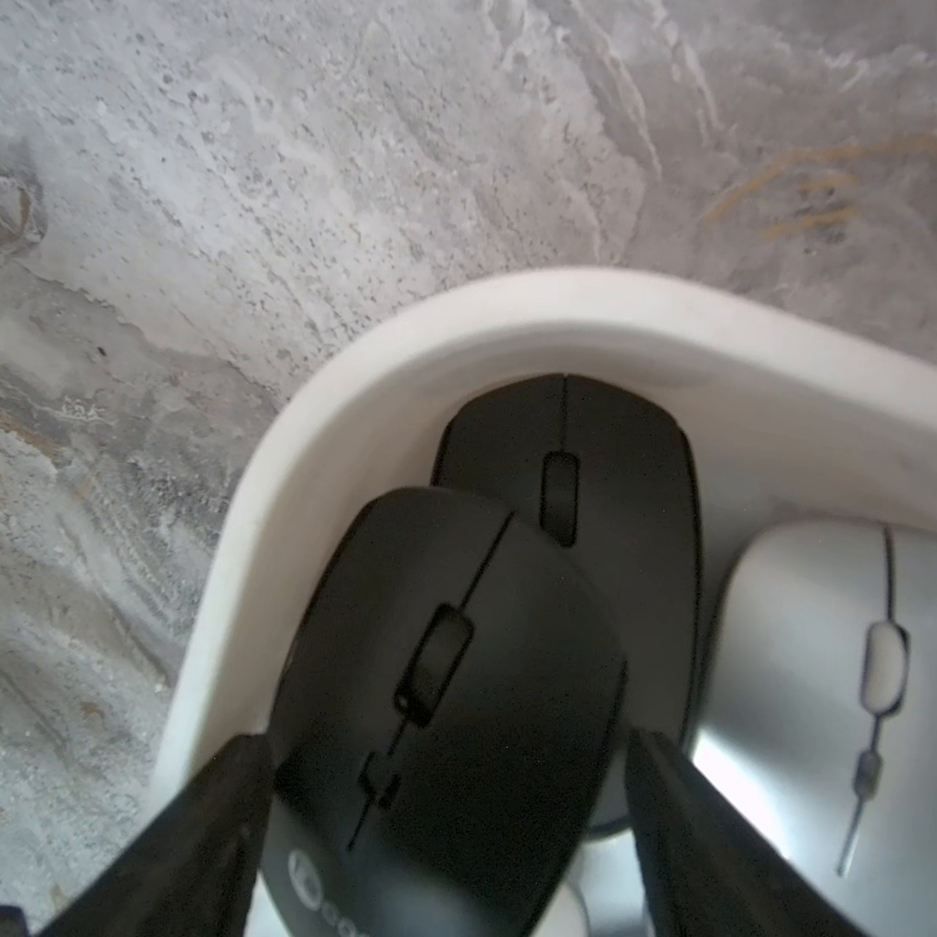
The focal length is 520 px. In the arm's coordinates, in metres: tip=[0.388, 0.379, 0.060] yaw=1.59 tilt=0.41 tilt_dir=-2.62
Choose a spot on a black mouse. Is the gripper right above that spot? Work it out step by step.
Black mouse: pixel (443, 720)
Going straight down, the gripper lands at: (456, 760)
Gap right in the image ~ 0.001 m
Gap up in the image ~ 0.016 m
Image right, in the arm's axes = (cos(yaw), sin(yaw)) = (cos(1.59), sin(1.59)) = (-0.019, 1.000)
Image up, in the arm's axes = (-sin(yaw), cos(yaw)) = (-1.000, -0.019)
Move = gap right * image right + gap up * image up = 0.001 * (-0.019, 1.000) + 0.016 * (-1.000, -0.019) = (-0.016, 0.001) m
Goal = tip + move = (0.388, 0.379) + (-0.016, 0.001) = (0.372, 0.380) m
Distance to move = sqrt((-0.016)**2 + 0.001**2) = 0.016 m
Lined up (within 0.02 m)? 0.016 < 0.02, so yes
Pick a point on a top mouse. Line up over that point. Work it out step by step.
Top mouse: pixel (557, 443)
Going straight down, the gripper lands at: (456, 760)
Gap right in the image ~ 0.016 m
Gap up in the image ~ 0.053 m
Image right, in the arm's axes = (cos(yaw), sin(yaw)) = (cos(1.59), sin(1.59)) = (-0.019, 1.000)
Image up, in the arm's axes = (-sin(yaw), cos(yaw)) = (-1.000, -0.019)
Move = gap right * image right + gap up * image up = 0.016 * (-0.019, 1.000) + 0.053 * (-1.000, -0.019) = (-0.053, 0.015) m
Goal = tip + move = (0.388, 0.379) + (-0.053, 0.015) = (0.335, 0.394) m
Distance to move = sqrt((-0.053)**2 + 0.015**2) = 0.055 m
Lined up to begin with (within 0.02 m)? 0.055 >= 0.02, so no
